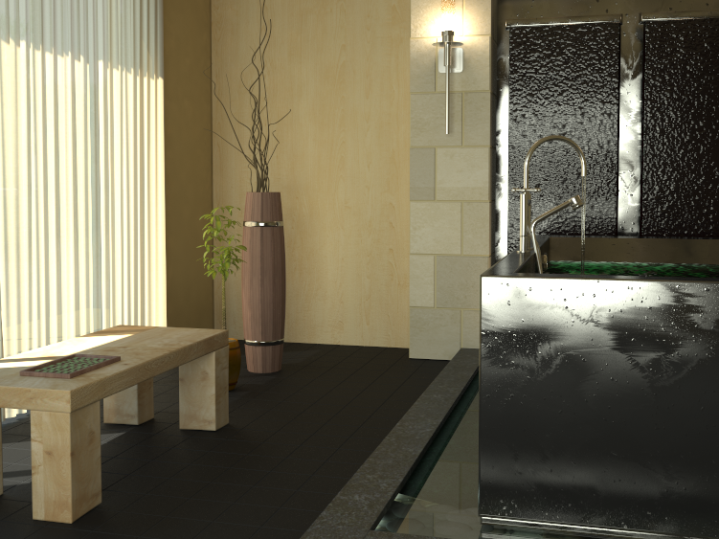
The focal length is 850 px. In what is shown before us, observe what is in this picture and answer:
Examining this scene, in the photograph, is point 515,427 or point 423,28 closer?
point 515,427

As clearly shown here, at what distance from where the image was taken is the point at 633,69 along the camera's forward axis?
4.77 meters

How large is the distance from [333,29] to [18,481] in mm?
3351

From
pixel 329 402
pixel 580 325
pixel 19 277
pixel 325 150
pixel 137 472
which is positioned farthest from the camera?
pixel 325 150

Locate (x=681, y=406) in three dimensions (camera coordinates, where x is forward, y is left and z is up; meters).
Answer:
(2.31, -0.87, -0.37)

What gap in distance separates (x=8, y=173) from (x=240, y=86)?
2.14 metres

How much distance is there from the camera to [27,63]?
3689 millimetres

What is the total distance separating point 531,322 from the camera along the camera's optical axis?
7.85 feet

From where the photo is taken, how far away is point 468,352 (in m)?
4.74

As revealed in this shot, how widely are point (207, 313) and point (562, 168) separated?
96.4 inches

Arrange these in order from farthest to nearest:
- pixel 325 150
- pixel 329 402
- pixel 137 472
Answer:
1. pixel 325 150
2. pixel 329 402
3. pixel 137 472

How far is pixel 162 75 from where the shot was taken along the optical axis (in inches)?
190

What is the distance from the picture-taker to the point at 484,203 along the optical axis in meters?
4.77

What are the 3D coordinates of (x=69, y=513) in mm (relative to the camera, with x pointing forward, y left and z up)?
(2574, 861, -724)

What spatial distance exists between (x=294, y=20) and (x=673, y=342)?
3722mm

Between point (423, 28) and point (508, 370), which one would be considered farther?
point (423, 28)

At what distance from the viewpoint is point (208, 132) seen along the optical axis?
549 centimetres

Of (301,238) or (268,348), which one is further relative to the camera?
(301,238)

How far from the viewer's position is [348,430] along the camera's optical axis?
3.53m

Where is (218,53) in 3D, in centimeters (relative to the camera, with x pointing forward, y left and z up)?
(547, 91, 140)

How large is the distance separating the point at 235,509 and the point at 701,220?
303 centimetres

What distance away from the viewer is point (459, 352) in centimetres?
475

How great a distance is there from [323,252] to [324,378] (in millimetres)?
1149
